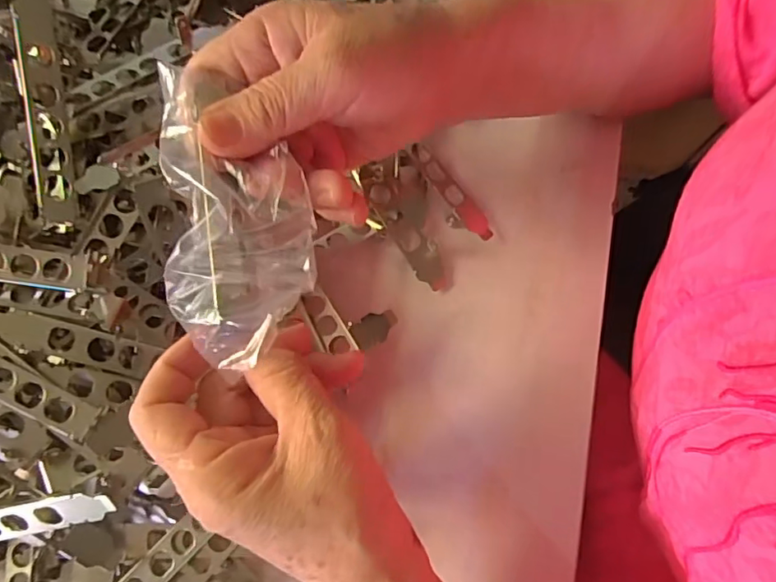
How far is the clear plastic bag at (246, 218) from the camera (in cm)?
22.5
